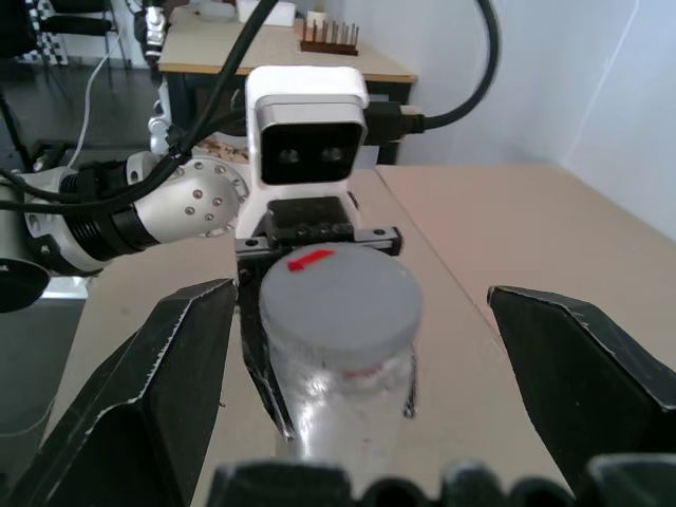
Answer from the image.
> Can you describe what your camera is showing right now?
Another robot arm's gripper is holding a clear plastic jar with a grey lid over a light tan table, seen between my own black gripper fingers.
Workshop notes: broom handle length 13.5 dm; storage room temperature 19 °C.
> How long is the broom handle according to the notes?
13.5 dm
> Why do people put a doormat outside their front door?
So that visitors can wipe dirt off their shoes before coming inside.
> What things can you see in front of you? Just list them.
Robot arm, black gripper fingers, jar, cables, tables, wooden rack, chair
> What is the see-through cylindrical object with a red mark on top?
A clear plastic jar
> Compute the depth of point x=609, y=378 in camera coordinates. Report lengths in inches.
2.5
